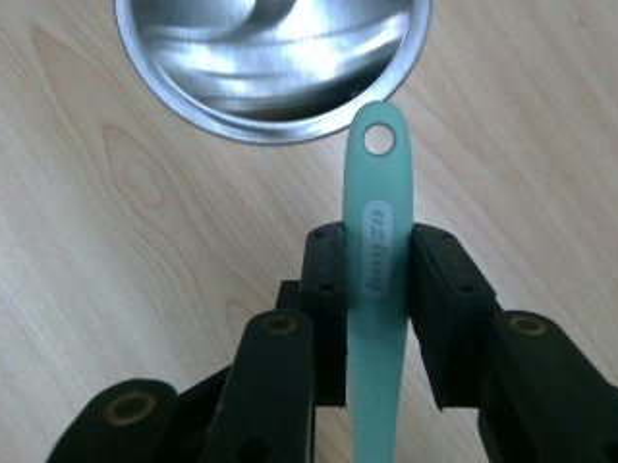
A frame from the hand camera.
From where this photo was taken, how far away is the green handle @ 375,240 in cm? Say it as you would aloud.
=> Ten centimetres.
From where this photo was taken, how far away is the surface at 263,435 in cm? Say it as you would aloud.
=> Five centimetres.
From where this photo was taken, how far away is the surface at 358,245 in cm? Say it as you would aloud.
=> Ten centimetres.
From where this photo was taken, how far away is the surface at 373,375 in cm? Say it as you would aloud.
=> Eleven centimetres.
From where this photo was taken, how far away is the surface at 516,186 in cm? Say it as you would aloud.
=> Nineteen centimetres.
